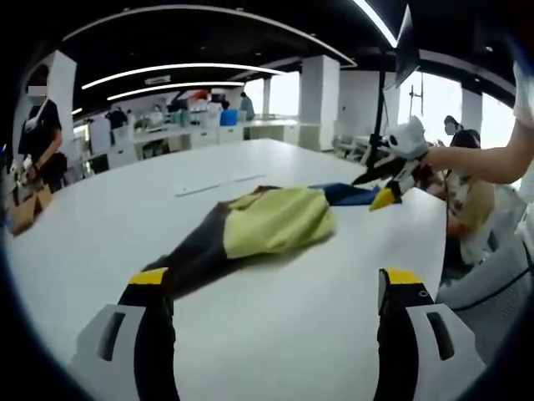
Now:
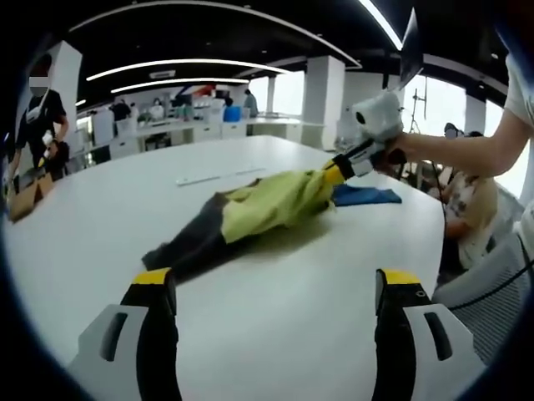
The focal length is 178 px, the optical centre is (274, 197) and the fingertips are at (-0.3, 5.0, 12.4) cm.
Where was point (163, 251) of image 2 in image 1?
[163, 263]
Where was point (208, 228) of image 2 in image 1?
[209, 238]
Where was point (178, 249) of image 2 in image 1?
[178, 260]
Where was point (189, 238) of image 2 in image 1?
[190, 249]
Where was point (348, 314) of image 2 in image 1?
[352, 318]
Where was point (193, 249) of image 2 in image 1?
[193, 259]
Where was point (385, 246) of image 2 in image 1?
[387, 246]
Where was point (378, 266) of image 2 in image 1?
[381, 266]
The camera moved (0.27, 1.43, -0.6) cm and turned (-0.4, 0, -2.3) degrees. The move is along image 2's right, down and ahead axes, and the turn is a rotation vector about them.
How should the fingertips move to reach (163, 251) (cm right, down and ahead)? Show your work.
In image 1: (163, 263)
Lens distortion: too large to triangulate
Depth ≈ 20.7 cm
Right of the camera ≈ -15.5 cm
Down from the camera ≈ 7.6 cm
Offset = (right, down, depth) - fingertips = (-15.5, 7.6, 20.7) - (-0.3, 5.0, 12.4) = (-15.2, 2.6, 8.3) cm
Would closing now pinch that exact spot? no
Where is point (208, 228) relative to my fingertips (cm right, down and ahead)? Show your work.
In image 1: (209, 238)
Lens distortion: too large to triangulate
Depth ≈ 25.2 cm
Right of the camera ≈ -9.9 cm
Down from the camera ≈ 4.7 cm
Offset = (right, down, depth) - fingertips = (-9.9, 4.7, 25.2) - (-0.3, 5.0, 12.4) = (-9.6, -0.3, 12.8) cm
Would closing now pinch that exact spot? no
